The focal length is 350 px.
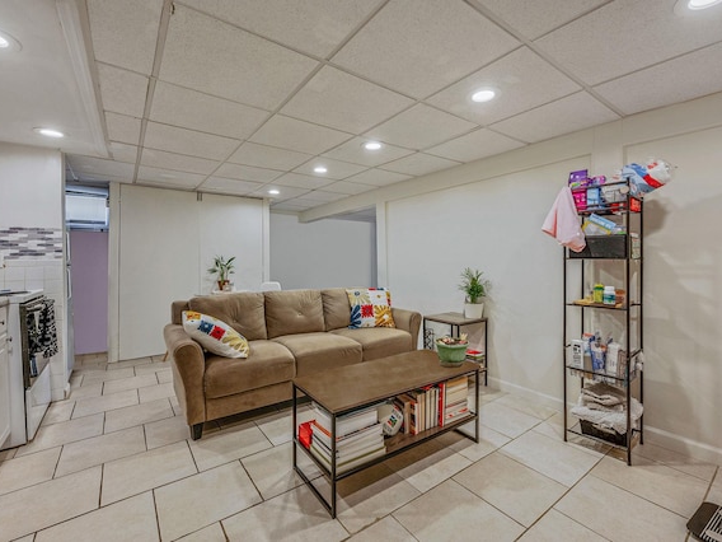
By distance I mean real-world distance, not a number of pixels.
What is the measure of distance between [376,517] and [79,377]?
155 inches

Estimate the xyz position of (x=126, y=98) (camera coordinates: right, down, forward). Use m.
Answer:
(-1.47, -1.09, 2.23)

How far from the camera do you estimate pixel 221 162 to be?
368 centimetres

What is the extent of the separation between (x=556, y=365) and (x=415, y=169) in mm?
2476

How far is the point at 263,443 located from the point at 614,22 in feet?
10.2

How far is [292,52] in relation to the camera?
176 centimetres

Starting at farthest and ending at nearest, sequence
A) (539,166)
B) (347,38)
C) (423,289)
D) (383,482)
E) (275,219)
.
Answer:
(275,219)
(423,289)
(539,166)
(383,482)
(347,38)

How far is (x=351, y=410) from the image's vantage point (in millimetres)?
1812

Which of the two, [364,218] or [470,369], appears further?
[364,218]

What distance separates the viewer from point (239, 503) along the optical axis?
1.87 meters

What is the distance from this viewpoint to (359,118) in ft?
8.39

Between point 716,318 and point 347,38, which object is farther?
point 716,318

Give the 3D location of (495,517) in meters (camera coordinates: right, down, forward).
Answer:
(0.68, 1.24, 1.74)

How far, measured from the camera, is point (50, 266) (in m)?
3.31

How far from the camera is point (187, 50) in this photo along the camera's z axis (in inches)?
68.2

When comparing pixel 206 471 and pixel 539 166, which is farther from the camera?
pixel 539 166

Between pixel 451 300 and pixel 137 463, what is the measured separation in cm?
318

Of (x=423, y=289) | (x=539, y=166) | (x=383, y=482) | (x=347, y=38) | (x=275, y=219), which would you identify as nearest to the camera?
(x=347, y=38)

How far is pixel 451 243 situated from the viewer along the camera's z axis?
3983mm

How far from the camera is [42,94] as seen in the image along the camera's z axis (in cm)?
226

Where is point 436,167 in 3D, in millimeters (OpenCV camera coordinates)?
(855, -1159, 3873)

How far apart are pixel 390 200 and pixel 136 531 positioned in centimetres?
412

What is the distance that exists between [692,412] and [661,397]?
169 millimetres
